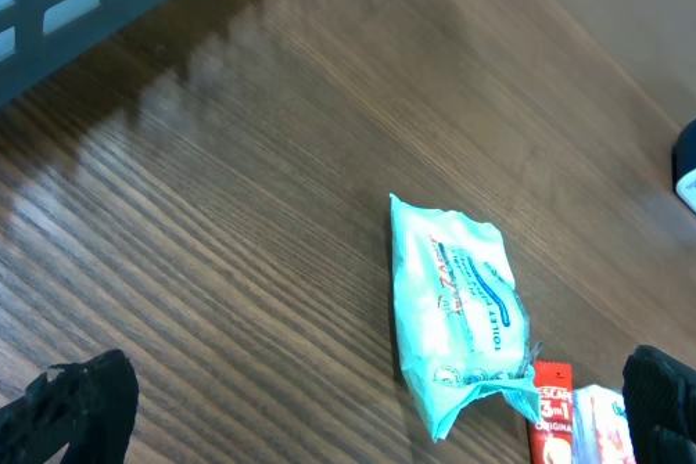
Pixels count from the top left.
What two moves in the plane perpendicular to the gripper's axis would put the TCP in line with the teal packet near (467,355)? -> Right: 3.5 cm, then down: 7.2 cm.
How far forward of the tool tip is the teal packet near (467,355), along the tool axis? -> 8.2 cm.
